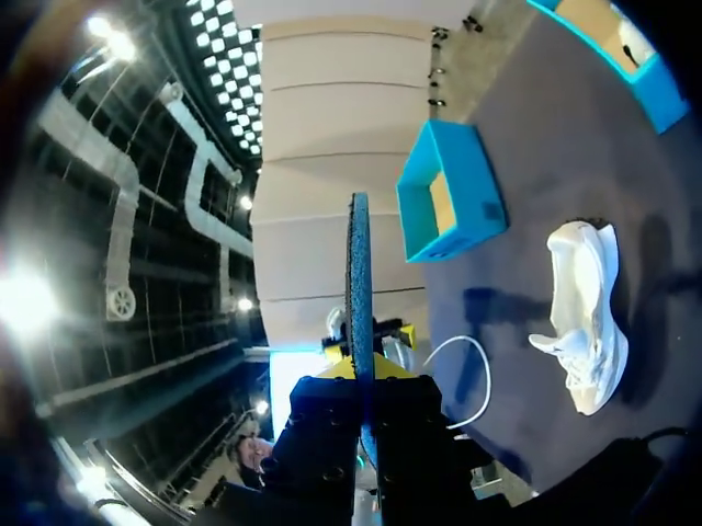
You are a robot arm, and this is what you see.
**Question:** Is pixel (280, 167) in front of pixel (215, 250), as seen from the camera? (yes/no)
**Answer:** Yes.

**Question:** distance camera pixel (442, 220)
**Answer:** 0.77 metres.

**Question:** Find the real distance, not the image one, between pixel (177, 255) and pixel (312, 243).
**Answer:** 3.75 metres.

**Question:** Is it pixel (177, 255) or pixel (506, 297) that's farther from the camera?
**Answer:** Pixel (177, 255).

